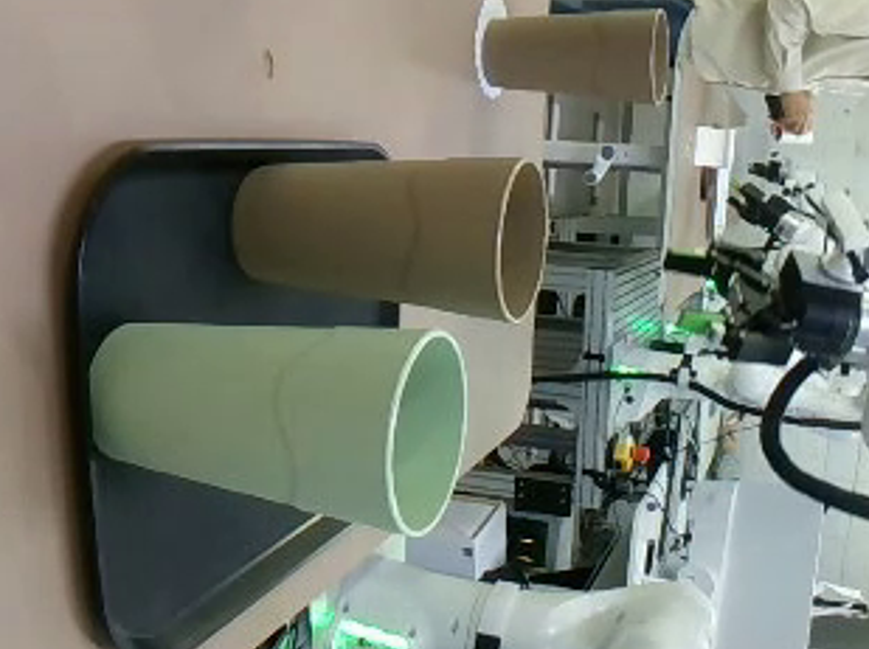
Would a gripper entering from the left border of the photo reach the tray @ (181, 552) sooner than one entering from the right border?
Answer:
Yes
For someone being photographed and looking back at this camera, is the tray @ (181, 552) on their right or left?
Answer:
Right
